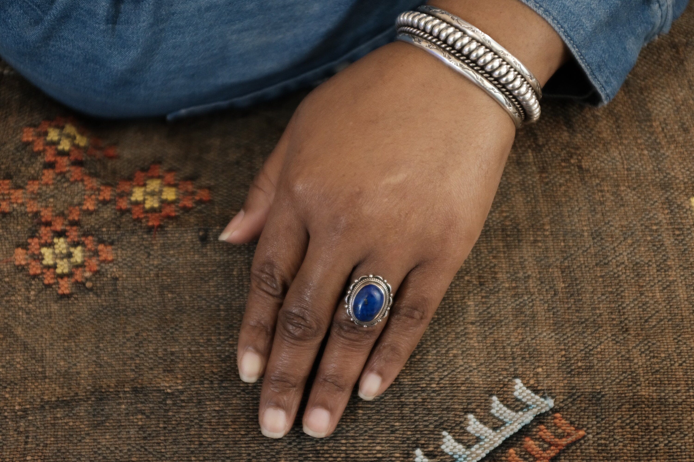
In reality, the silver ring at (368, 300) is 2.1 centimetres wide.
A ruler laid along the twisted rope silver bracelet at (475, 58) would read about 6.7 centimetres.
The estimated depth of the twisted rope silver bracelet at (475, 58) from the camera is 32.8 centimetres.
